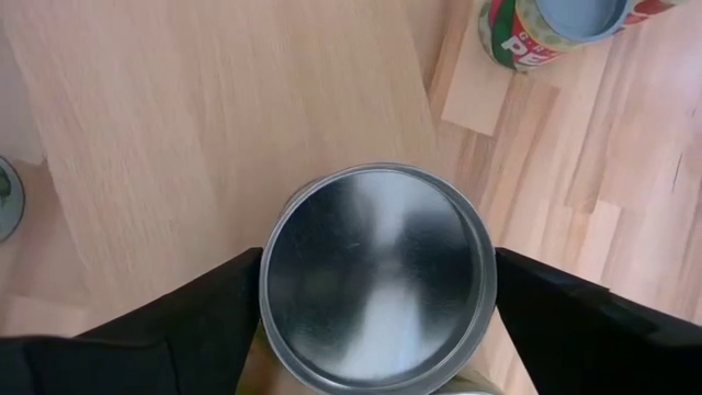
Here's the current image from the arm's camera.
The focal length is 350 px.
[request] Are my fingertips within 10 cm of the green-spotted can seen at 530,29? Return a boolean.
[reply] false
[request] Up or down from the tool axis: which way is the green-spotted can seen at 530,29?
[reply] up
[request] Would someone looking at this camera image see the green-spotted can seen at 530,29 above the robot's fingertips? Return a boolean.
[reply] true
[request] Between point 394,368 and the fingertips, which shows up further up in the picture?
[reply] the fingertips
